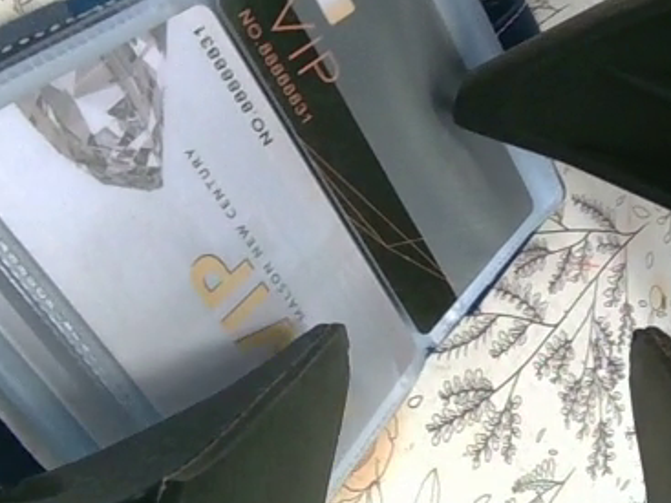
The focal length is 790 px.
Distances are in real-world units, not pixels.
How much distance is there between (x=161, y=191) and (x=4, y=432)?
45 mm

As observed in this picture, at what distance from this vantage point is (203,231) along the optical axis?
148mm

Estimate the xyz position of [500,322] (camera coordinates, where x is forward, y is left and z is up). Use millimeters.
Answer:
(212, -45, -20)

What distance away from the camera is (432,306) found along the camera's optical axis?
18.3 cm

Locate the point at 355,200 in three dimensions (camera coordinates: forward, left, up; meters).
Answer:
(0.170, -0.005, 0.011)

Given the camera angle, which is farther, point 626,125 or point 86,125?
point 626,125

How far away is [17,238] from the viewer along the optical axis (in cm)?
13.0

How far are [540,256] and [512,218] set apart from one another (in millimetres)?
26

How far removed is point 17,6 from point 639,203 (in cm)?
19.5

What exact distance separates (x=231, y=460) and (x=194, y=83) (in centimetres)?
8.0

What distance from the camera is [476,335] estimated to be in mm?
207

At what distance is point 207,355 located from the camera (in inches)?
5.83

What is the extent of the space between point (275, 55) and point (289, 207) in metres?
0.030

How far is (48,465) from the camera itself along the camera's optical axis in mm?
132

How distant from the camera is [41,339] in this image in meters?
0.131

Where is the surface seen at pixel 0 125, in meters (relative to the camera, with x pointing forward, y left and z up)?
(0.130, 0.049, 0.019)

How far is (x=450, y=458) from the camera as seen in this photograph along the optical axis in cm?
19.8

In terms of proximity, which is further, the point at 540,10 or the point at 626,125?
the point at 540,10

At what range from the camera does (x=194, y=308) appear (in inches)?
5.78

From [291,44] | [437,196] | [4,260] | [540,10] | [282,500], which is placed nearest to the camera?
[282,500]

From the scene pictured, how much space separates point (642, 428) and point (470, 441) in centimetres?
8.3

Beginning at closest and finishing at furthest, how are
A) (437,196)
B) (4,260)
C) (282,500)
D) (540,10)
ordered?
(282,500)
(4,260)
(437,196)
(540,10)
